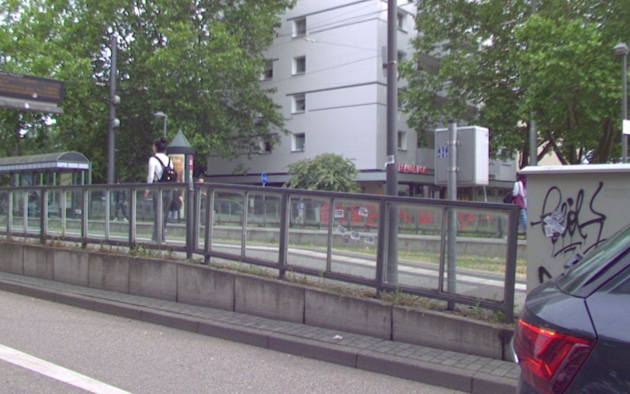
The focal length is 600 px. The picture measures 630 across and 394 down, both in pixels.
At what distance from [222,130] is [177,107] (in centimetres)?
440

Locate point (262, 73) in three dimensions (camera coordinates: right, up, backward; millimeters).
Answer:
(-3460, 7783, -38341)

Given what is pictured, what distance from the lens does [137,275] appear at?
764 centimetres

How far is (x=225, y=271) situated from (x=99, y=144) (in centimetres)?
4178

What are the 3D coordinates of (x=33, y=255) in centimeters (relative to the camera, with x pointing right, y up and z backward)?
(-452, -91, -930)

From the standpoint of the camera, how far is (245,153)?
4681 centimetres

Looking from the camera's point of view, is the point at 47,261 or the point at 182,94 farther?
the point at 182,94

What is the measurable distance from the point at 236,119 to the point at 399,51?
34280 mm

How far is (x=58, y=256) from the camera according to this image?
8900 millimetres

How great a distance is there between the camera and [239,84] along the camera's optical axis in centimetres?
3759

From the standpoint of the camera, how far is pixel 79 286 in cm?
845

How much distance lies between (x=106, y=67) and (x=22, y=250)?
36.8 metres

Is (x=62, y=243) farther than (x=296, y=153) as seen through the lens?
No

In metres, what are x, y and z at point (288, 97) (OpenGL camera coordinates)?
(-1.94, 7.16, -43.98)

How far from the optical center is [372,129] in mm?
39747

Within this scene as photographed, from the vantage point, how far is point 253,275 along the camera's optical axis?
6.44m

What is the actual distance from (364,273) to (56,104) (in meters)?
8.86

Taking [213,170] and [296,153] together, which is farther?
[213,170]

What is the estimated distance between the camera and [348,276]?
5.76 m

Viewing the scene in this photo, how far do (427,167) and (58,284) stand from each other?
124 ft

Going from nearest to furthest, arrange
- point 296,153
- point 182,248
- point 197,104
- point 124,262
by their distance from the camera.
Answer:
point 124,262 → point 182,248 → point 197,104 → point 296,153

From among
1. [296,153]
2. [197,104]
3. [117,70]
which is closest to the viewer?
[117,70]

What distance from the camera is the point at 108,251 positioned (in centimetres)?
824
